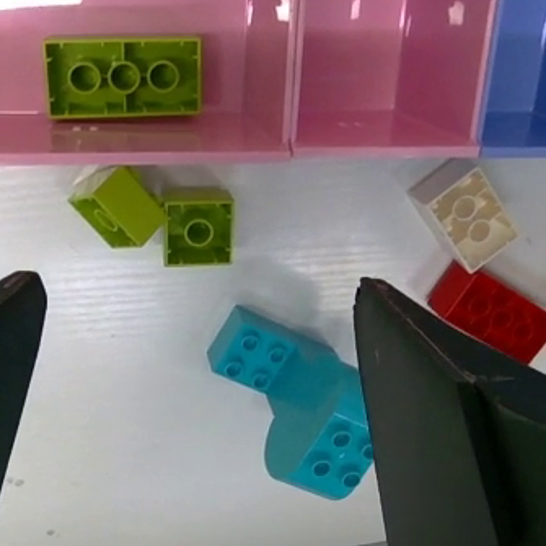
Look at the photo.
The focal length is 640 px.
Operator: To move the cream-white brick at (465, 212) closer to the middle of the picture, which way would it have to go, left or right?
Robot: left
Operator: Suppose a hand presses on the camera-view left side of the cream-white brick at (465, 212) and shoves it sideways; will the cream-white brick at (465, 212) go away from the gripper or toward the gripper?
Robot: away from the gripper
